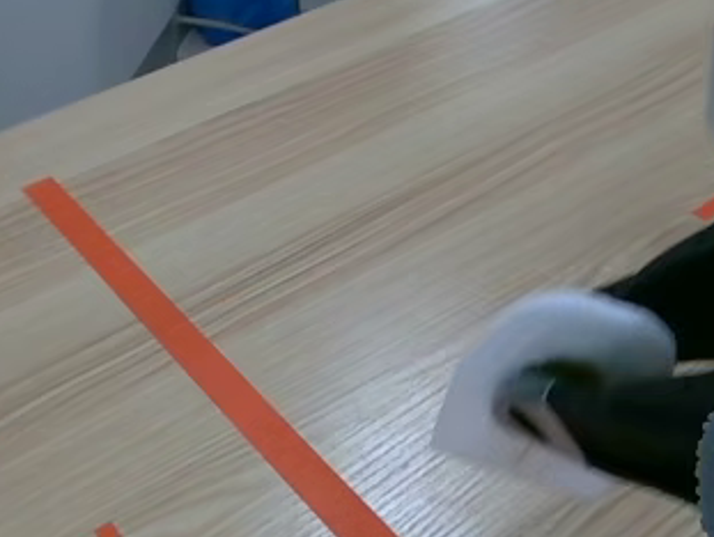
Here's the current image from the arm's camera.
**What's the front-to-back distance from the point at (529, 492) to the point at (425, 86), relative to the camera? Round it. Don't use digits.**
twenty-three centimetres

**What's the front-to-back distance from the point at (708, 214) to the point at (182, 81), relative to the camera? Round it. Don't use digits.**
eight centimetres

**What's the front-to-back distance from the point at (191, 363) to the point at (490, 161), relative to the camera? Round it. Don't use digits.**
thirteen centimetres

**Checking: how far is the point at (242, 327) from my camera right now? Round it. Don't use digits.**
forty-four centimetres

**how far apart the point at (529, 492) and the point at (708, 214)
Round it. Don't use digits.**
twenty-two centimetres

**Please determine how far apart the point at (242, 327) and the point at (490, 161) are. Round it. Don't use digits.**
nineteen centimetres

